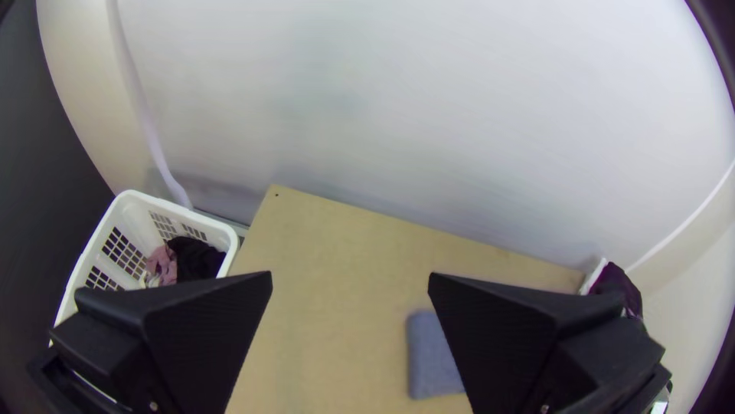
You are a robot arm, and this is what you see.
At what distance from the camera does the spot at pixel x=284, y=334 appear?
Roughly 16.5 inches.
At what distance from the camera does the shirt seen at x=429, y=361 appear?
Roughly 15.4 inches.
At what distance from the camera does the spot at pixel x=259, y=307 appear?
Roughly 3.7 inches.
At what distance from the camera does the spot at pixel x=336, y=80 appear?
Roughly 16.7 inches.
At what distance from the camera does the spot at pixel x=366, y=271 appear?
Roughly 20.2 inches.
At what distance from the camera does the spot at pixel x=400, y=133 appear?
Roughly 19.6 inches.
